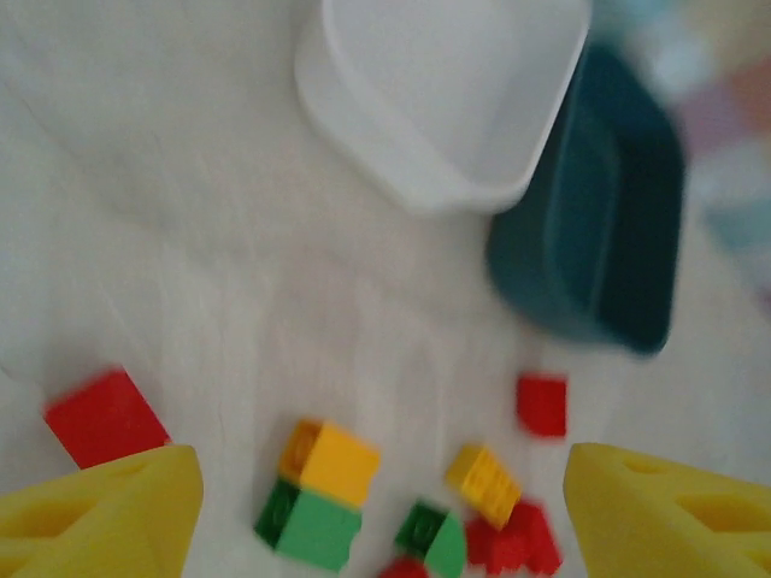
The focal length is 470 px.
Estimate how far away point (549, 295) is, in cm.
30.7
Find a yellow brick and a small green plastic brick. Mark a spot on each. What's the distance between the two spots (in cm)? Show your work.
Yellow brick: at (325, 460), depth ≈ 23.4 cm
Small green plastic brick: at (309, 529), depth ≈ 22.5 cm
Gap in the image plane ≈ 3.1 cm
Depth gap = 23.4 - 22.5 = 0.9 cm
Total distance = √(gap in the image plane² + depth gap²) = √(3.1² + 0.9²) = 3.2 cm
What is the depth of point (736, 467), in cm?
55.0
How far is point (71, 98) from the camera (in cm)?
22.0
